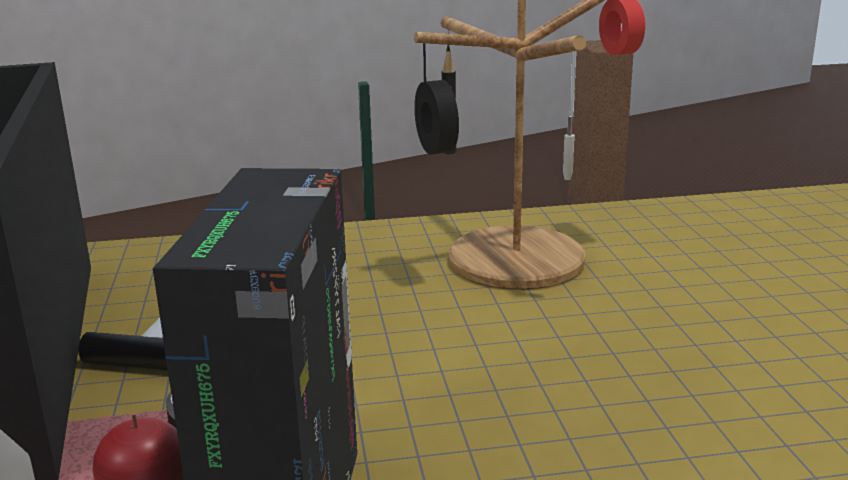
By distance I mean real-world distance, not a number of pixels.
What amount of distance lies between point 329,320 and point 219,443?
0.103m

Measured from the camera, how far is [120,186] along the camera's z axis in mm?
3371

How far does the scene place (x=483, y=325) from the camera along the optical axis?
826mm

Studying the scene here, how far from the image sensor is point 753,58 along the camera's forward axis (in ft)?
15.849

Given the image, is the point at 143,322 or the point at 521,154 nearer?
the point at 143,322

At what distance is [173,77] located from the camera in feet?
10.945

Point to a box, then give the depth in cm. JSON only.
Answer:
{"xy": [262, 331], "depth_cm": 43.9}

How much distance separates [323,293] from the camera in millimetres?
517

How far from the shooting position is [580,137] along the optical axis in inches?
120.54

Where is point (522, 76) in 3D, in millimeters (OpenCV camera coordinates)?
(96, -159, 877)

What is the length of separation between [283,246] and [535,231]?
579 millimetres

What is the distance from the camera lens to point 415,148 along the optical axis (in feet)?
12.991

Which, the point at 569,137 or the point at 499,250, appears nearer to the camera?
the point at 569,137

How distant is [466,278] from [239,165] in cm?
279.4

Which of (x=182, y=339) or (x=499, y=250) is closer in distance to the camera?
(x=182, y=339)

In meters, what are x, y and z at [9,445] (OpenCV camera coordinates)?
(-0.220, 0.109, 0.478)

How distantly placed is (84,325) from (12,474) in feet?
1.267

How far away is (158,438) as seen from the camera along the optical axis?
0.581 m
